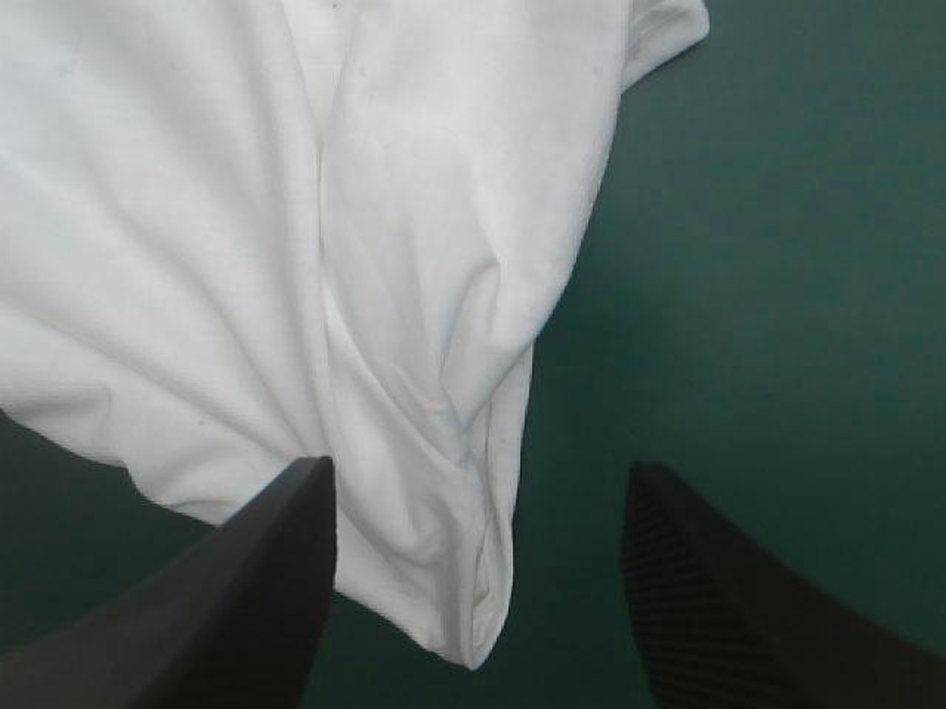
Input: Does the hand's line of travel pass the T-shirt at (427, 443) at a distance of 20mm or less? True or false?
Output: false
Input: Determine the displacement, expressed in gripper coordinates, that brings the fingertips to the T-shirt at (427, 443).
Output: left 14mm; down 36mm; forward 83mm
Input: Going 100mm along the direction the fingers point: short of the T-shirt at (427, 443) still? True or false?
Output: false
